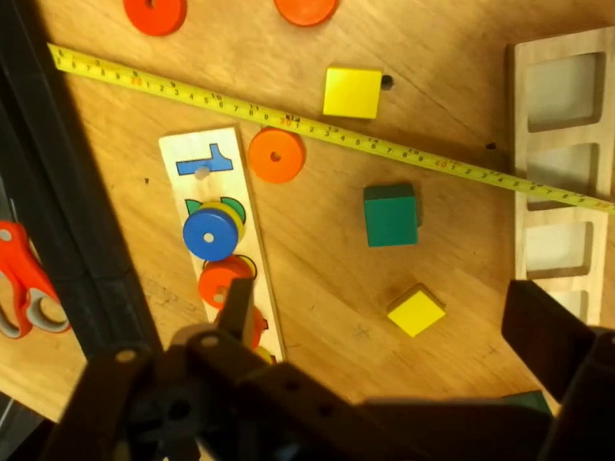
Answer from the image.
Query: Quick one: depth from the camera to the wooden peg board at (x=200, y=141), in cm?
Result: 31
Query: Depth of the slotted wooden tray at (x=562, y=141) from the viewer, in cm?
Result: 28
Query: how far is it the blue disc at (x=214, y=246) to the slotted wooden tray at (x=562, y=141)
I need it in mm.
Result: 222
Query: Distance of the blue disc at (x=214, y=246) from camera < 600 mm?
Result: yes
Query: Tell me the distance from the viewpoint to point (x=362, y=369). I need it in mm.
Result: 382
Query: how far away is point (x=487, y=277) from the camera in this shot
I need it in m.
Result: 0.33
